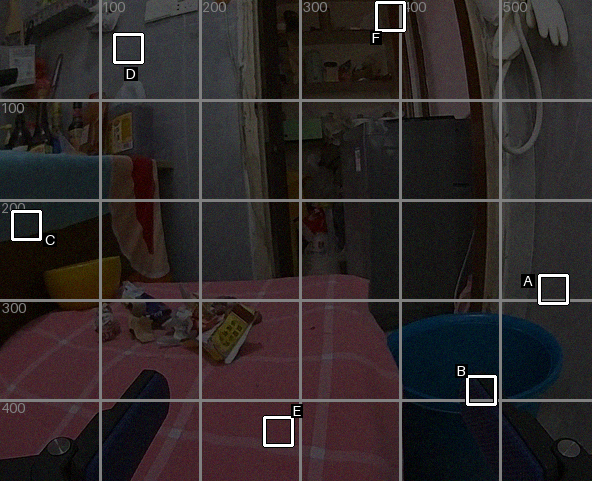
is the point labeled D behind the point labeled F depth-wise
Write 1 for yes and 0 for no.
0
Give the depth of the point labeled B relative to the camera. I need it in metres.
0.086 metres.
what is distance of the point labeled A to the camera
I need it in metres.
0.741 metres.
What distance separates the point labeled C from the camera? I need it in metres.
0.362 metres.
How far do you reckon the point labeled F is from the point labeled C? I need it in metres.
2.206 metres.
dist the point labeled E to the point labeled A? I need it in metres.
0.889 metres.
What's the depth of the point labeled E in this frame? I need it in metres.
0.203 metres.
